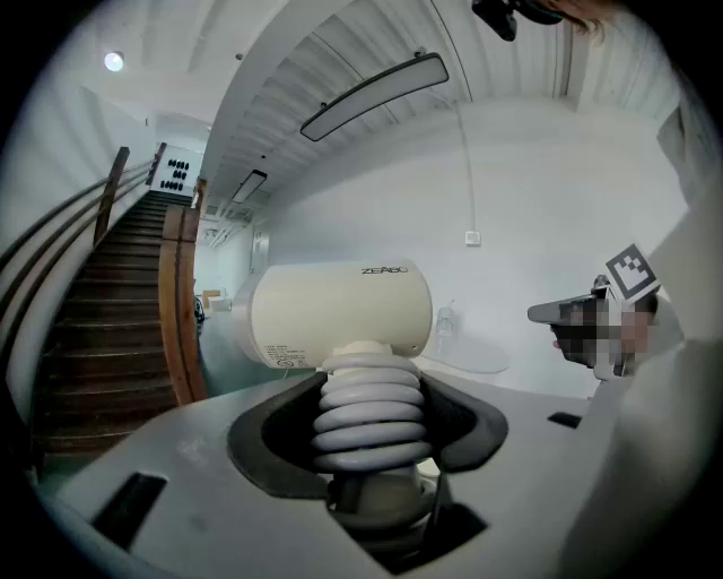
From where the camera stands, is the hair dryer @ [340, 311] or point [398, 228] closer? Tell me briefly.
The hair dryer @ [340, 311], I think.
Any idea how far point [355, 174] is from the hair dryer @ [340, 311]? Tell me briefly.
184.9 cm
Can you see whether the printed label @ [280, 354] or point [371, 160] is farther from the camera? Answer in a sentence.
I'd go with point [371, 160].
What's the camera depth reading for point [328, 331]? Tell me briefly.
9.8 cm or so.
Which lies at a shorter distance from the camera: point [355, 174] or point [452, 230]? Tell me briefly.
point [452, 230]
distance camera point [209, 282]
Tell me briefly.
Around 471.2 cm.
